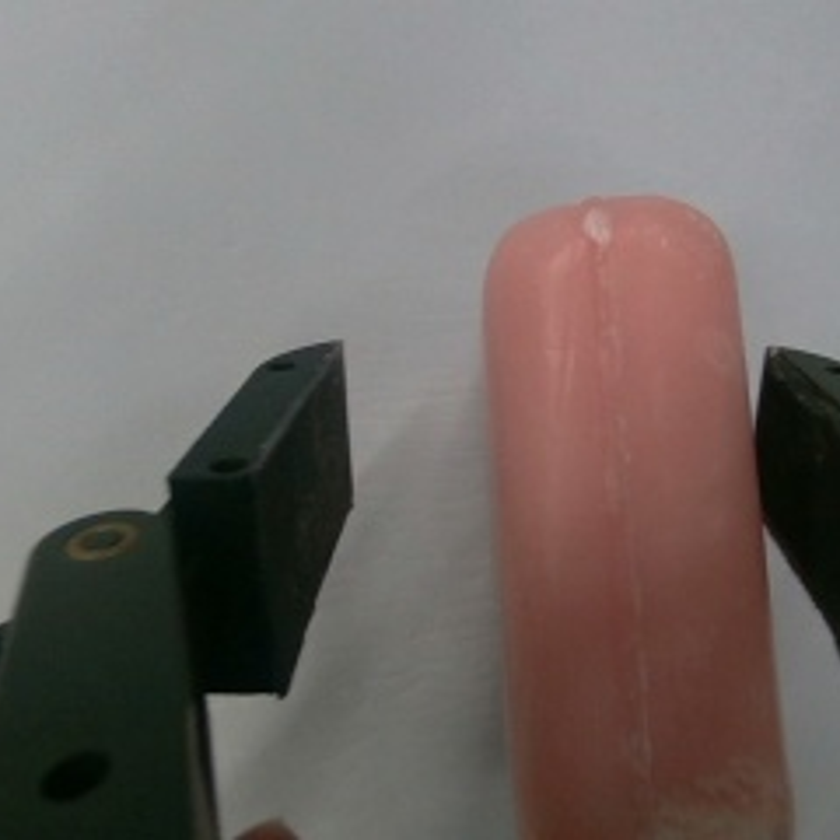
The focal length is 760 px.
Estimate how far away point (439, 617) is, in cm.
13.1
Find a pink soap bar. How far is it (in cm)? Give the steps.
Pixel: (645, 729)
Endpoints: (497, 537), (758, 510)
Apparent size = sqrt((758 - 497)^2 + (537 - 510)^2) = 262 px
Physical size ≈ 2.7 cm
Depth = focal length * physical size / apparent size = 760 * 2.7 / 262 = 7.8 cm
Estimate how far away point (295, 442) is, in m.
0.09
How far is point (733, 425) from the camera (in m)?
0.08
